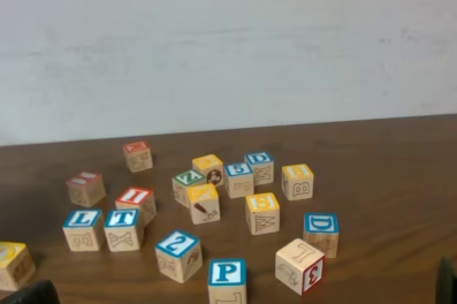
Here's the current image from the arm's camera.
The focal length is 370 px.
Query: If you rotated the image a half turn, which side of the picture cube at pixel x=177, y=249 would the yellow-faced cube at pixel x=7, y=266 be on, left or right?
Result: Right.
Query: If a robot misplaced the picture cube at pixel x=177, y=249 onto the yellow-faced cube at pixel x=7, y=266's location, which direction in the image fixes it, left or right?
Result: Right.
